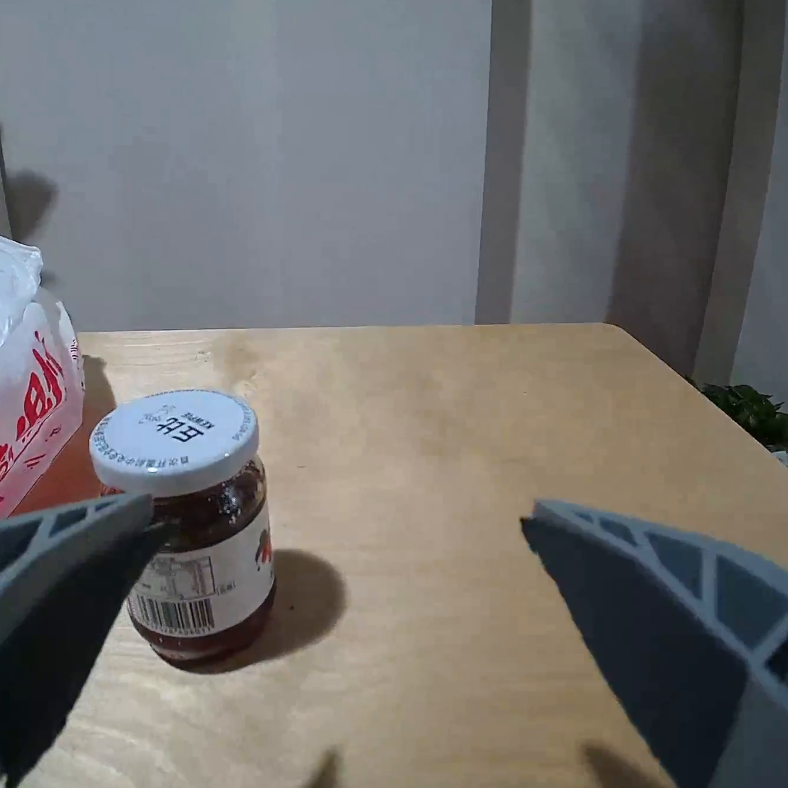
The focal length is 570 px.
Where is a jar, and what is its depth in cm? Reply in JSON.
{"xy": [184, 450], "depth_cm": 17.8}
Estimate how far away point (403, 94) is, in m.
1.313
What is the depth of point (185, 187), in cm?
155.3
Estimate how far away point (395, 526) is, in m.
0.278
